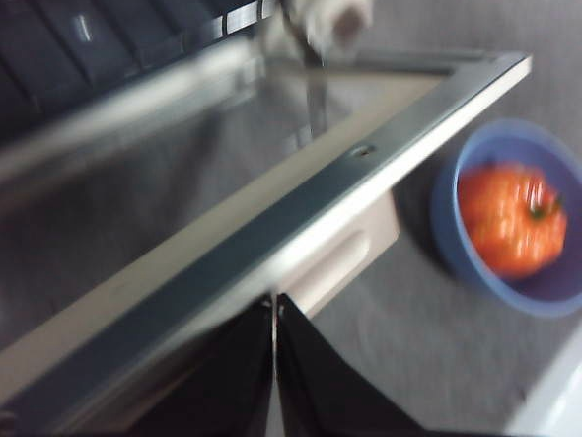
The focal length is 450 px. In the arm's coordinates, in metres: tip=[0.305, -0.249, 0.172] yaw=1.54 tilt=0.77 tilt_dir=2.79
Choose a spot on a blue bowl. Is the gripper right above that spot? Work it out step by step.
Blue bowl: pixel (549, 293)
Going straight down, the gripper lands at: (273, 291)
Gap right in the picture ~ 0.244 m
Gap up in the picture ~ 0.031 m
Picture right, in the arm's axes = (cos(yaw), sin(yaw)) = (cos(1.54), sin(1.54)) = (0.031, 1.000)
Picture up, in the arm's axes = (-sin(yaw), cos(yaw)) = (-1.000, 0.031)
Move = gap right * picture right + gap up * picture up = 0.244 * (0.031, 1.000) + 0.031 * (-1.000, 0.031) = (-0.023, 0.245) m
Target = tip + move = (0.305, -0.249) + (-0.023, 0.245) = (0.282, -0.004) m
Distance to move = sqrt((-0.023)**2 + 0.245**2) = 0.246 m
Lined up (within 0.02 m)? 0.246 >= 0.02, so no
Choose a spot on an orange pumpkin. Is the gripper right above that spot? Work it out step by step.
Orange pumpkin: pixel (513, 214)
Going straight down, the gripper lands at: (273, 291)
Gap right in the picture ~ 0.203 m
Gap up in the picture ~ 0.078 m
Picture right, in the arm's axes = (cos(yaw), sin(yaw)) = (cos(1.54), sin(1.54)) = (0.031, 1.000)
Picture up, in the arm's axes = (-sin(yaw), cos(yaw)) = (-1.000, 0.031)
Move = gap right * picture right + gap up * picture up = 0.203 * (0.031, 1.000) + 0.078 * (-1.000, 0.031) = (-0.072, 0.205) m
Target = tip + move = (0.305, -0.249) + (-0.072, 0.205) = (0.233, -0.044) m
Distance to move = sqrt((-0.072)**2 + 0.205**2) = 0.217 m
Lined up (within 0.02 m)? 0.217 >= 0.02, so no
